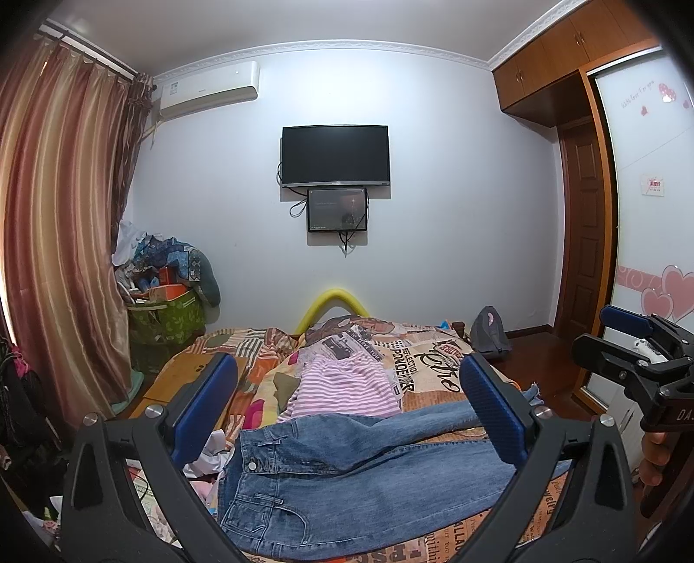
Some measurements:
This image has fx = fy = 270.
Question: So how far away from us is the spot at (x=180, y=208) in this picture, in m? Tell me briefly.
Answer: Close to 1.69 m.

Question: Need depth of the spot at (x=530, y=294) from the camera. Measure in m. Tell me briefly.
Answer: The camera is 2.05 m from the spot at (x=530, y=294).

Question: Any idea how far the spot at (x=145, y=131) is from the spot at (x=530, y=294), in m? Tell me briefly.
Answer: It's about 3.73 m.

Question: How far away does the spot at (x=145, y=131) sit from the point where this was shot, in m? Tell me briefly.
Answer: It's about 1.51 m away.

